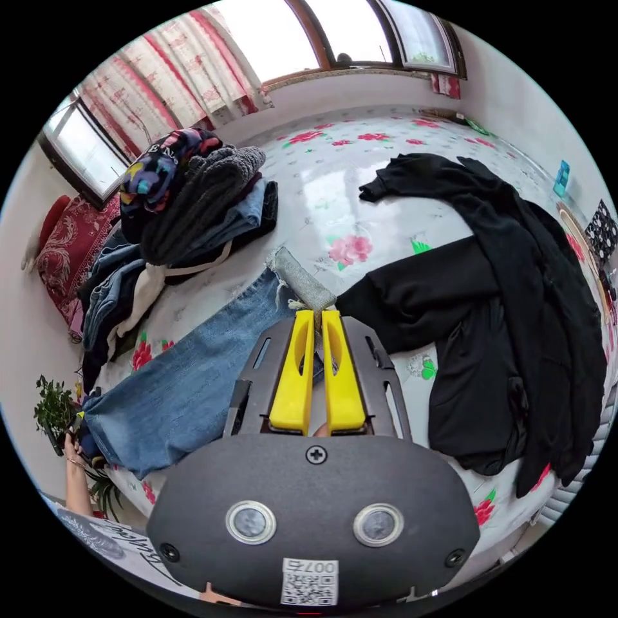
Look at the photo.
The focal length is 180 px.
Question: Guess how far the spot at [188, 206] is from the lens. Measure in metres.
Answer: 0.36 m

Question: How far away from the viewer does the spot at [350, 206] sit, in metres?
Answer: 0.45 m

Question: I'd like the distance from the camera to the spot at [282, 185]. Measure in metres.
Answer: 0.59 m

Question: From the camera's point of view, which is nearer: the spot at [427, 335] or the spot at [174, 237]?
Answer: the spot at [427, 335]

Question: How far off is the spot at [372, 214] from the spot at [427, 335], in metres?
Answer: 0.34 m

Question: Does the spot at [372, 214] or the spot at [443, 405] sit farther from the camera?
Answer: the spot at [372, 214]

Question: For the log: distance between the spot at [188, 206] and the spot at [174, 237], in metres?
Answer: 0.11 m

